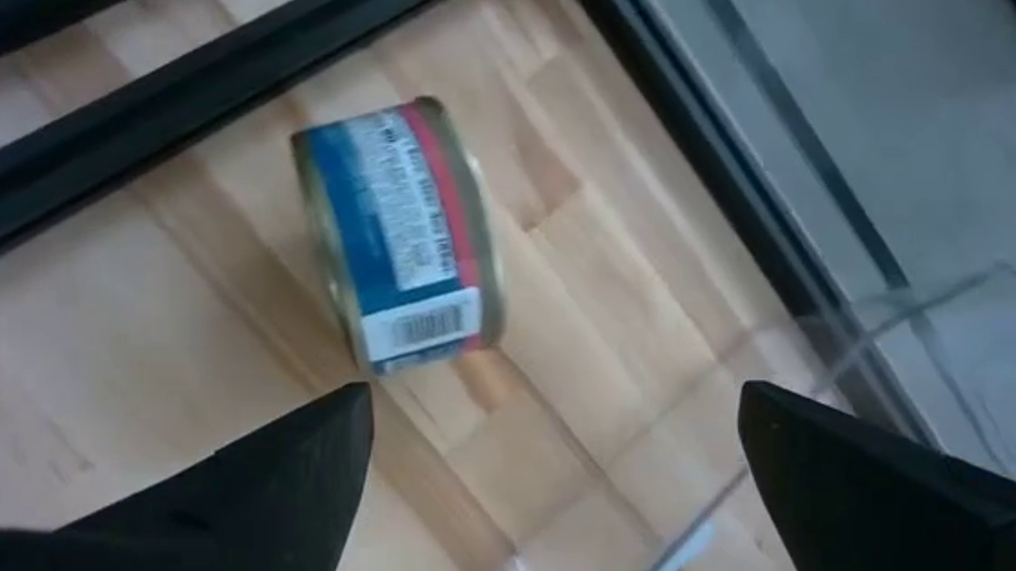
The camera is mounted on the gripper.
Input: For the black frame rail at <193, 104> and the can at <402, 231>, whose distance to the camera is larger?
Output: The black frame rail.
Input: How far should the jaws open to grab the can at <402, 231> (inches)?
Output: 1.8 inches.
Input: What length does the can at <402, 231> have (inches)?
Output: 2.9 inches.
